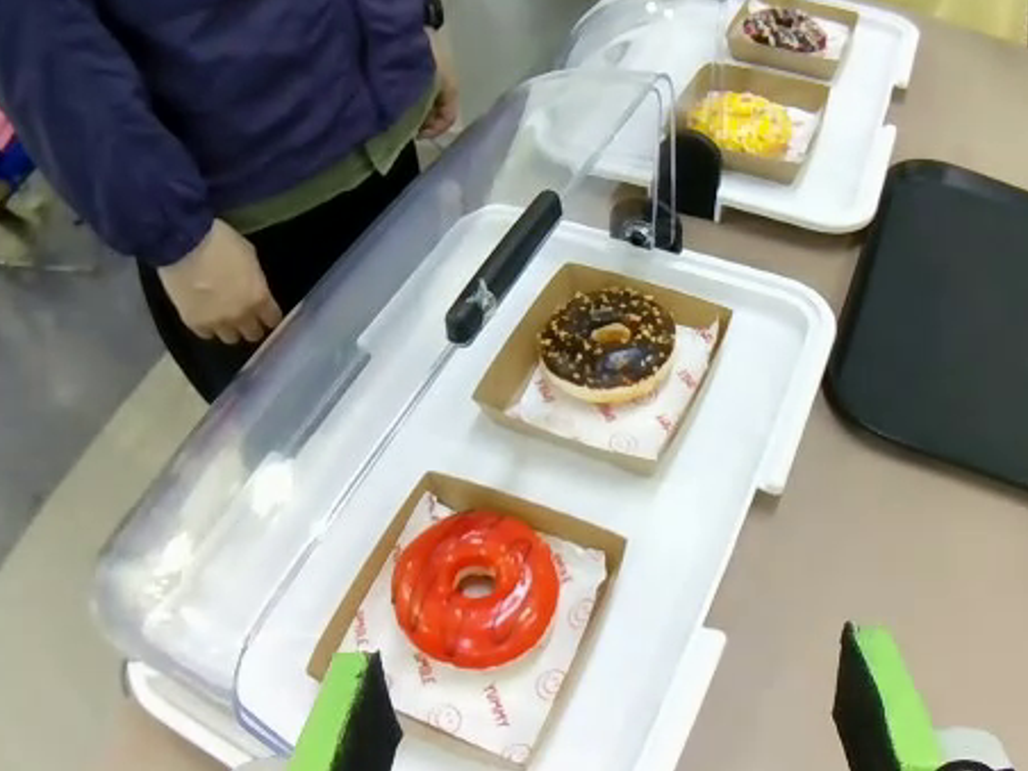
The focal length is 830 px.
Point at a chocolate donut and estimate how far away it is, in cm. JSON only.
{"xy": [608, 342], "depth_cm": 54.3}
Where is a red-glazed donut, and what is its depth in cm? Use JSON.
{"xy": [467, 631], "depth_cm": 41.8}
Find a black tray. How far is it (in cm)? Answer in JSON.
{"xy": [992, 351], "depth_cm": 56.6}
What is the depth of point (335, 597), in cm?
46.1
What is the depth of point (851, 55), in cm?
83.1
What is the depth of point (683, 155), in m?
0.633
